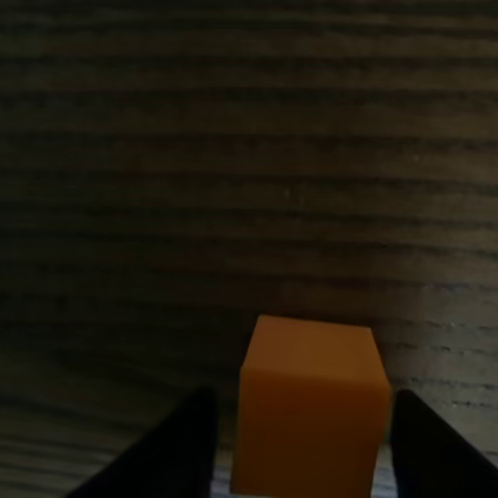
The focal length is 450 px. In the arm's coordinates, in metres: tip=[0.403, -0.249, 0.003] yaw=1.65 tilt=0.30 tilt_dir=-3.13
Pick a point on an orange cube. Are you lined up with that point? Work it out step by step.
Orange cube: at (309, 421)
Spot straight below the gripper: (300, 415)
Offset right in the image ≈ 0.001 m
Offset up in the image ≈ 0.007 m
Image right, in the arm's axes = (cos(yaw), sin(yaw)) = (cos(1.65), sin(1.65)) = (-0.079, 0.997)
Image up, in the arm's axes = (-sin(yaw), cos(yaw)) = (-0.997, -0.079)
Move = offset right × image right + offset up × image up = 0.001 × (-0.079, 0.997) + 0.007 × (-0.997, -0.079) = (-0.007, 0.000) m
Goal = tip + move = (0.403, -0.249) + (-0.007, 0.000) = (0.396, -0.249) m
Length of the move = √((-0.007)² + 0.000²) = 0.007 m
Lined up (within 0.02 m)? 0.007 < 0.02, so yes
